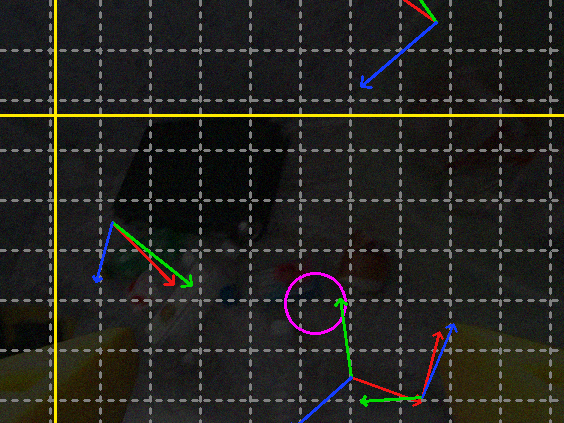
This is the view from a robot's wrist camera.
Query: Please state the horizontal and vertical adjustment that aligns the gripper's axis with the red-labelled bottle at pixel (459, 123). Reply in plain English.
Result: Just 0.126 m right and 0.024 m up.
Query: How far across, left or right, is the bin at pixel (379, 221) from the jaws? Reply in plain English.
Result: About 0.055 m right, I think.
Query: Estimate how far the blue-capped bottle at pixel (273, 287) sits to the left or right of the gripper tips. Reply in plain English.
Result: Maybe 0.013 m left.
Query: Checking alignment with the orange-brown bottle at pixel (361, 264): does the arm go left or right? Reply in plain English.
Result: Right!
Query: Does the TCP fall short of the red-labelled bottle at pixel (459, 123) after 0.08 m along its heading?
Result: yes
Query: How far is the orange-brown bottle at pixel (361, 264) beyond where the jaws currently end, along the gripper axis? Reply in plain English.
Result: Around 0.281 m to go.
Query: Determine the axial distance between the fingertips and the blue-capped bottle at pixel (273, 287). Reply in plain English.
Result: Still 0.303 m.
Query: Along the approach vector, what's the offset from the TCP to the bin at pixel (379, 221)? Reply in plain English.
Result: Estimated 0.108 m.
